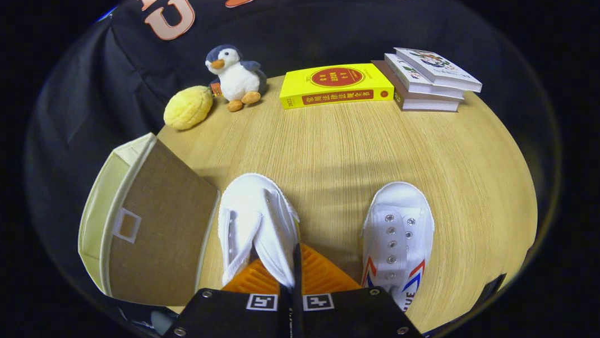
> please estimate depth for the penguin plush near 235,77
Approx. 39.9 cm.
> Work out how far the yellow book near 336,85 is from the penguin plush near 235,77.
Approx. 25.7 cm.
> Depth check: which is nearer the camera, the yellow book near 336,85 or the brown lid near 150,225?
The brown lid.
